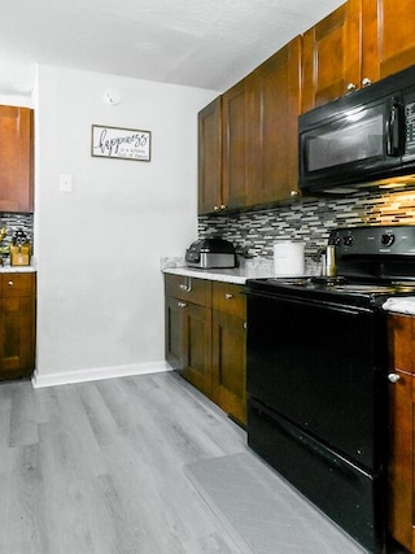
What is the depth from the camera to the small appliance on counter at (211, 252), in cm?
300.4
